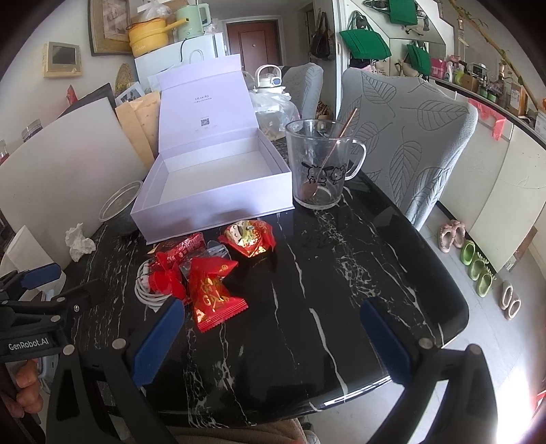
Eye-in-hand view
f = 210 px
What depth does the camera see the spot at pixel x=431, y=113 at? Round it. around 29 cm
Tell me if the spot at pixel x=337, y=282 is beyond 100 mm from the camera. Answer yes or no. yes
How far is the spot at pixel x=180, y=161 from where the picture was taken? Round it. around 41 cm
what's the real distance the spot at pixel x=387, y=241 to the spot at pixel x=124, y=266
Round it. around 36 cm
